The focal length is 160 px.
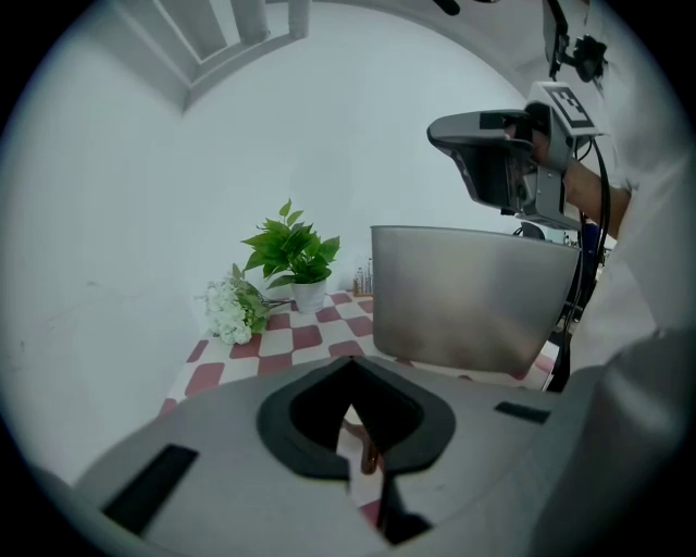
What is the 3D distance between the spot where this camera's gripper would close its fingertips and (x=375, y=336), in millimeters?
206

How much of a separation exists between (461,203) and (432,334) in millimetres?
728

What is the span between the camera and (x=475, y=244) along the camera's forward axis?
183 mm

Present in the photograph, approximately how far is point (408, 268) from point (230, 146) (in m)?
0.722

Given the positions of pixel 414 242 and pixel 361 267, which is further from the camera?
pixel 361 267

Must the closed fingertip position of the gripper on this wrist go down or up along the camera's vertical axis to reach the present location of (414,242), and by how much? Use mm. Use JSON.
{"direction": "up", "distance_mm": 101}

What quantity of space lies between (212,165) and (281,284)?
53.1cm

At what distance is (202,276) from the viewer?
519mm

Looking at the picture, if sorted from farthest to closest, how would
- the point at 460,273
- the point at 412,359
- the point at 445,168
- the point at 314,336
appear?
the point at 445,168 > the point at 314,336 > the point at 412,359 > the point at 460,273

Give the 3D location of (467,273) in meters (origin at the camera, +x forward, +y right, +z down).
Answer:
(0.198, 0.161, -0.004)

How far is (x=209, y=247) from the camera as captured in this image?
19.82 inches

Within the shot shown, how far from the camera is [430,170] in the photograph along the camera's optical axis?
0.589m

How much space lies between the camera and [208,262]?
0.514 m

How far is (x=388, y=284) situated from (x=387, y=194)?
1.568 ft

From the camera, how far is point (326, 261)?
42.3 cm

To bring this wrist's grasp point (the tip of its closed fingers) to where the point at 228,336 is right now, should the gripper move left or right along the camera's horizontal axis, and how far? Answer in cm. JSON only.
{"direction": "left", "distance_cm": 28.9}

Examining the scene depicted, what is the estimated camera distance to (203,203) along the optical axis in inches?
18.06

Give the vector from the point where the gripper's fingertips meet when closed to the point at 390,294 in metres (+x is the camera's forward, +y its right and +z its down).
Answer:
(0.144, 0.057, -0.025)

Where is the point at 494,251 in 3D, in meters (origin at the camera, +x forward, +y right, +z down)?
(0.175, 0.192, -0.033)

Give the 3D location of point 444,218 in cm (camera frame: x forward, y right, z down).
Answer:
(66.1, 42.8, -26.4)

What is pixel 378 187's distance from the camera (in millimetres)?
572

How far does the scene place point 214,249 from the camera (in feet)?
1.673

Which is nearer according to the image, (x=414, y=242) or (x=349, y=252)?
(x=414, y=242)

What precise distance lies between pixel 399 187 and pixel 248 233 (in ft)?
1.954

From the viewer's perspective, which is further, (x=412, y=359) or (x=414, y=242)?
(x=412, y=359)

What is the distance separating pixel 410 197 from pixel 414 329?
1.827 ft

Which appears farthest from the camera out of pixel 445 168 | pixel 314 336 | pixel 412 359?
pixel 445 168
